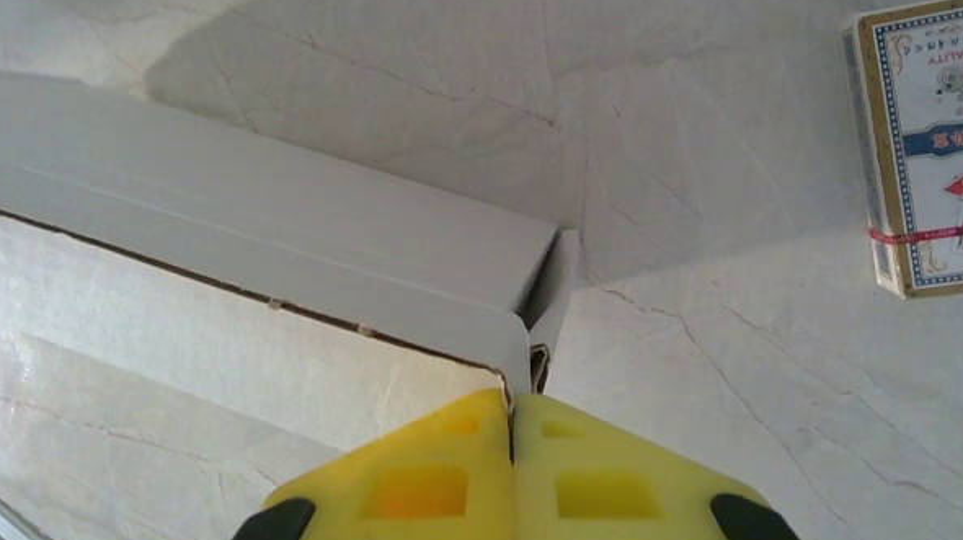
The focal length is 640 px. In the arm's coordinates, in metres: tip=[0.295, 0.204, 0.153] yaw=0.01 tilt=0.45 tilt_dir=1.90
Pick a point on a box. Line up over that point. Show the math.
Box: at (937, 70)
Spot straight below the gripper: (565, 272)
Offset right in the image ≈ 0.112 m
Offset up in the image ≈ 0.065 m
Image right, in the arm's axes = (cos(yaw), sin(yaw)) = (cos(0.01), sin(0.01)) = (1.000, 0.010)
Image up, in the arm's axes = (-sin(yaw), cos(yaw)) = (-0.010, 1.000)
Move = offset right × image right + offset up × image up = 0.112 × (1.000, 0.010) + 0.065 × (-0.010, 1.000) = (0.111, 0.066) m
Target = tip + move = (0.295, 0.204) + (0.111, 0.066) = (0.406, 0.270) m
Distance to move = √(0.111² + 0.066²) = 0.129 m
Lined up already (within 0.02 m)? 0.129 ≥ 0.02, so no
